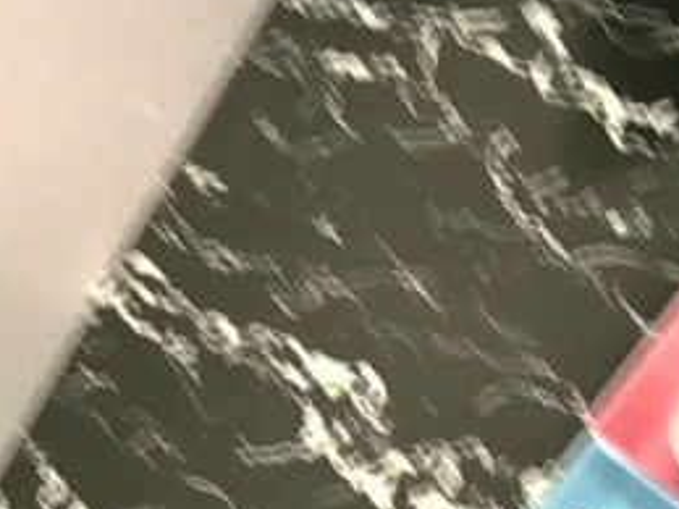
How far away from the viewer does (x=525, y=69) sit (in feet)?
1.840

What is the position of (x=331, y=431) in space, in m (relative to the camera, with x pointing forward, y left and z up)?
(0.533, 0.004, -0.093)

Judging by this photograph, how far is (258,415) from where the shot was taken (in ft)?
1.836

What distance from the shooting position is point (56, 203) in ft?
1.973

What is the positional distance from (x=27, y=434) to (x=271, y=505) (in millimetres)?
191

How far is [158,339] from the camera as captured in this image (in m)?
0.615

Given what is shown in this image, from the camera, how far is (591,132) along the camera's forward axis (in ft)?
1.730

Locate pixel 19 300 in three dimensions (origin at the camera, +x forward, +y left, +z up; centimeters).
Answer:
(60.4, 18.6, -2.8)

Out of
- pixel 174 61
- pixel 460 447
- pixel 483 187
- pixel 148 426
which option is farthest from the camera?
pixel 174 61

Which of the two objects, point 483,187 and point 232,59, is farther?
point 232,59

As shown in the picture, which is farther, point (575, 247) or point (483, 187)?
point (483, 187)

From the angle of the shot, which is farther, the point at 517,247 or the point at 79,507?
the point at 79,507

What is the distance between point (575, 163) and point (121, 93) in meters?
0.263

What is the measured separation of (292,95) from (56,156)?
143mm

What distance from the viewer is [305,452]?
0.536 metres

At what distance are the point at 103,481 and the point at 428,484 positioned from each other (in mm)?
210

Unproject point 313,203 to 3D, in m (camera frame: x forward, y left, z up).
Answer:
(0.597, 0.015, 0.028)

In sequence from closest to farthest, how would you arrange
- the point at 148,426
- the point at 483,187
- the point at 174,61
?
the point at 483,187 → the point at 148,426 → the point at 174,61

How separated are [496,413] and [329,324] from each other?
0.113 m

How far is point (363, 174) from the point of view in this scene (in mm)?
587

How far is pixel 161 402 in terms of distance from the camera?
59.6 cm

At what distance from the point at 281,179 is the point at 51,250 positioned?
0.463ft

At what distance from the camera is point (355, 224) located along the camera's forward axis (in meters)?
0.577
